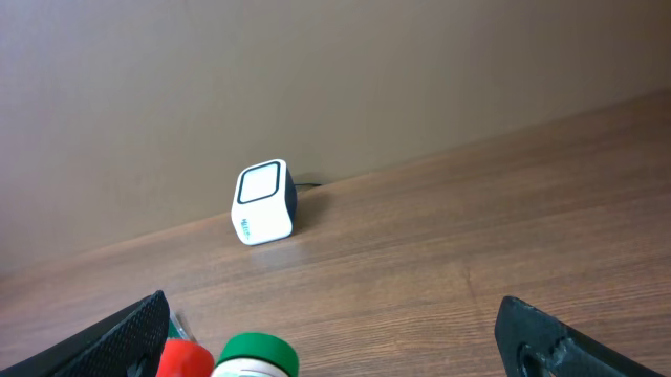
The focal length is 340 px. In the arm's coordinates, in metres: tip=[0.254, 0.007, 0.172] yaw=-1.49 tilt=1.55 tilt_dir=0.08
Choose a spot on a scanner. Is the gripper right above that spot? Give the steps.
Scanner: pixel (262, 202)
Spot straight below the gripper: below the image
Gap right in the image: about -0.150 m
Gap up in the image: about 0.375 m
Image right, in the arm's axes = (cos(yaw), sin(yaw)) = (cos(-1.49), sin(-1.49)) = (0.081, -0.997)
Image up, in the arm's axes = (-sin(yaw), cos(yaw)) = (0.997, 0.081)
Move = gap right * image right + gap up * image up = -0.150 * (0.081, -0.997) + 0.375 * (0.997, 0.081) = (0.362, 0.180) m
Goal = tip + move = (0.254, 0.007) + (0.362, 0.180) = (0.616, 0.187) m
Distance to move = sqrt(0.362^2 + 0.180^2) = 0.404 m
Lined up (within 0.02 m)? 0.404 >= 0.02, so no
